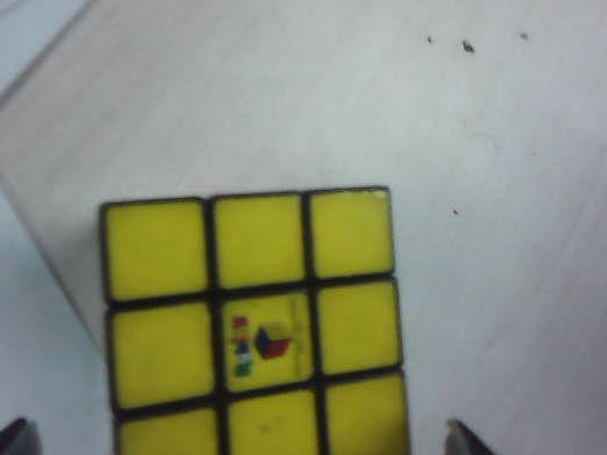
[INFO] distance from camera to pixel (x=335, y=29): 16.7 cm
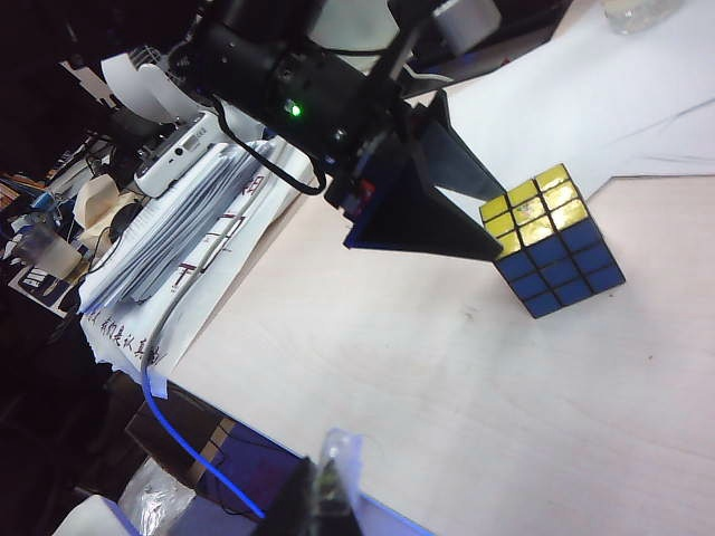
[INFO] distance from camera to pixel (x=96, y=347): 77.9 cm
